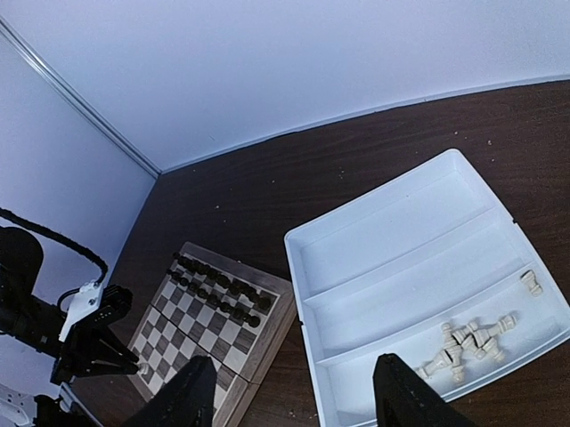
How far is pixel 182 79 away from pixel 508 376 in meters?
0.769

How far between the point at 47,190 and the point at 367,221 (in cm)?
79.6

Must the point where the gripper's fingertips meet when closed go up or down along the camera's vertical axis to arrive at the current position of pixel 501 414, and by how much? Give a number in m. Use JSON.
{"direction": "down", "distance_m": 0.144}

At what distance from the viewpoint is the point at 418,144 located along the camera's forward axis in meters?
0.446

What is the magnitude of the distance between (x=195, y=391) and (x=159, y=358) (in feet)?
1.455

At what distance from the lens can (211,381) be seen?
0.301 feet

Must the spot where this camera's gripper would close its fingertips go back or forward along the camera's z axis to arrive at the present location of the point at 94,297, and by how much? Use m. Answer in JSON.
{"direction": "forward", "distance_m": 0.157}

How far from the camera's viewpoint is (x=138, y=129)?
788mm

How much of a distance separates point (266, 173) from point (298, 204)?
0.432 ft

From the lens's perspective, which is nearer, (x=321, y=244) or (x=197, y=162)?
(x=321, y=244)

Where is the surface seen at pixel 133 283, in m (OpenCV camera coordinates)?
(-0.371, 0.172, 0.640)

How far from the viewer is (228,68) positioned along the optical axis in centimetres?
56.8

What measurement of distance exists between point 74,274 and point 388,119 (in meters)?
0.861

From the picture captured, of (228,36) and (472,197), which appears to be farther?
(228,36)

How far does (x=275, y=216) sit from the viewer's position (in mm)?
517

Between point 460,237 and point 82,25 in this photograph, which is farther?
point 82,25

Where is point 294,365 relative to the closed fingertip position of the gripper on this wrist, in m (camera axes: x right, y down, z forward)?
(0.005, 0.139, 0.254)

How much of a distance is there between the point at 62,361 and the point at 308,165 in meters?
0.487

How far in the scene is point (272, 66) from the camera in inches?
21.47

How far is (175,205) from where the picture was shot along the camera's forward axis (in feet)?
2.418

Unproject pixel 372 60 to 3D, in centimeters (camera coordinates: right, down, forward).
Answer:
(15.0, -27.1, 48.4)

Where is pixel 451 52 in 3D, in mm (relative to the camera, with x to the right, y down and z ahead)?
(280, -276, 422)

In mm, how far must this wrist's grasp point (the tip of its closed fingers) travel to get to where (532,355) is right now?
252

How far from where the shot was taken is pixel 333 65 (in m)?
0.515

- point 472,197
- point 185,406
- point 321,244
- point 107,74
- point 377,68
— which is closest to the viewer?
point 185,406

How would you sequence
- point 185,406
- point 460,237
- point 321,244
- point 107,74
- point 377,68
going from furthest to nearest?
point 107,74, point 377,68, point 321,244, point 460,237, point 185,406

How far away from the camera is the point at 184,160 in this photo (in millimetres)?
862
